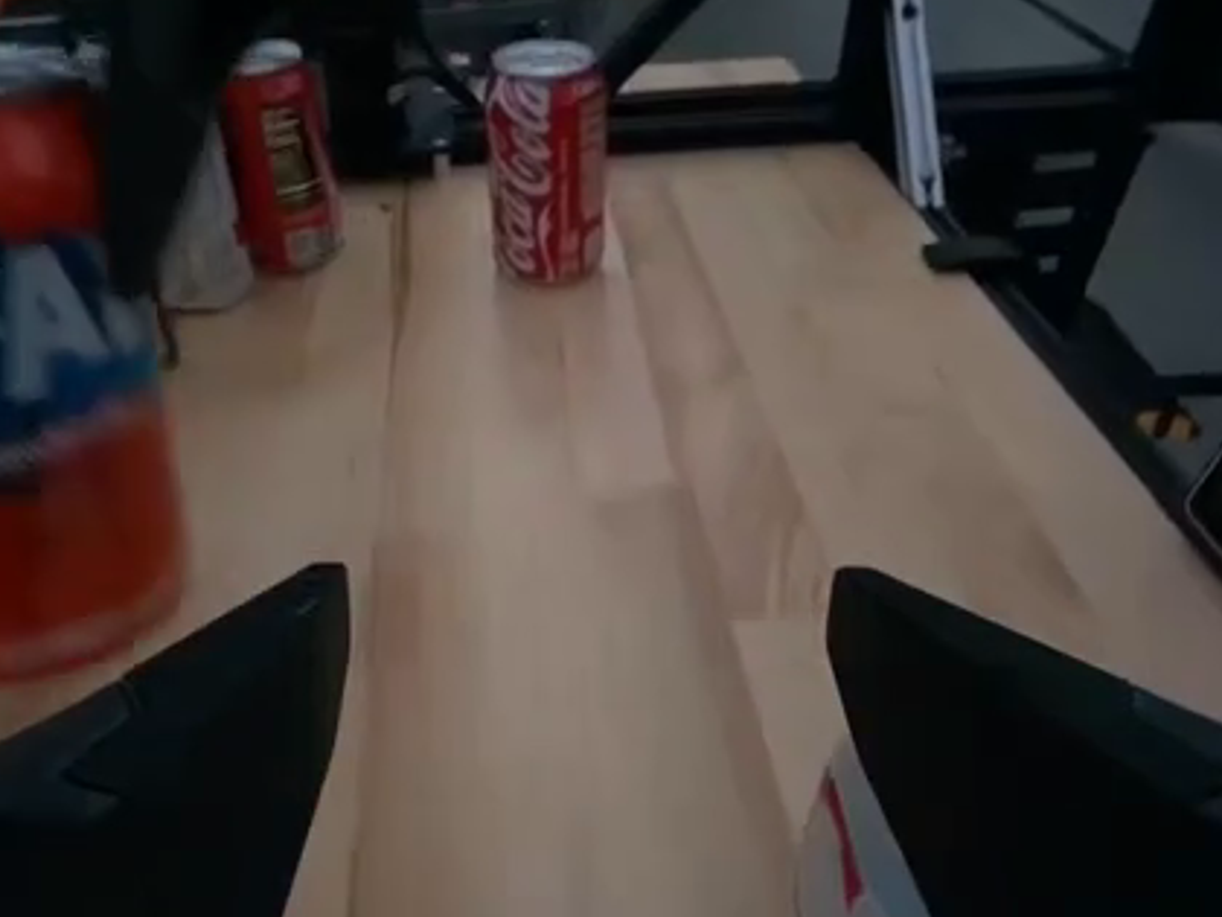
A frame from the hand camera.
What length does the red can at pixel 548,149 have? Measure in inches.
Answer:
5.1 in
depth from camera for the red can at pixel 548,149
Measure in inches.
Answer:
19.5 in
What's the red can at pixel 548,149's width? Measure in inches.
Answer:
2.4 in
